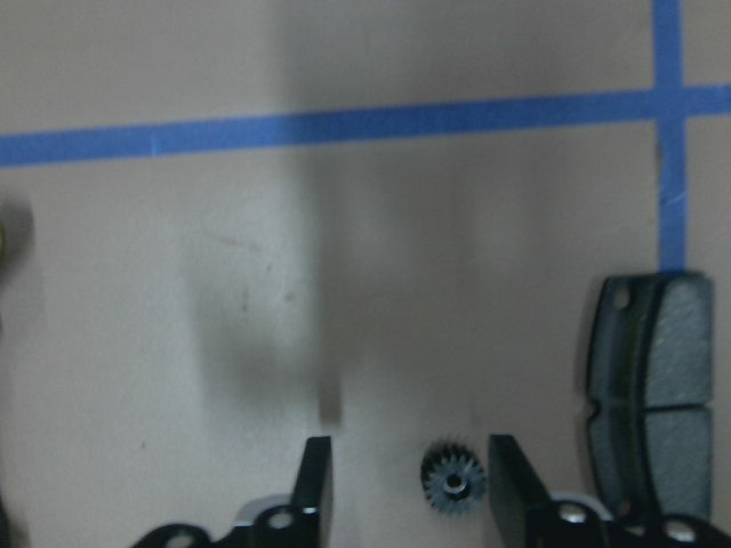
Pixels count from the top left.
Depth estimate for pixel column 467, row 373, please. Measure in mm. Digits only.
185

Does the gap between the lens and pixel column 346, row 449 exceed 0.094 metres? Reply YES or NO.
YES

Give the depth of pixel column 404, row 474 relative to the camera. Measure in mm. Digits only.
186

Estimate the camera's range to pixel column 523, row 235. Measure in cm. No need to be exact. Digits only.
18

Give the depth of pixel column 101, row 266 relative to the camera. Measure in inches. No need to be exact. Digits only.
7

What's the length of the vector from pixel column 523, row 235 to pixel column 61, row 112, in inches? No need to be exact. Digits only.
6

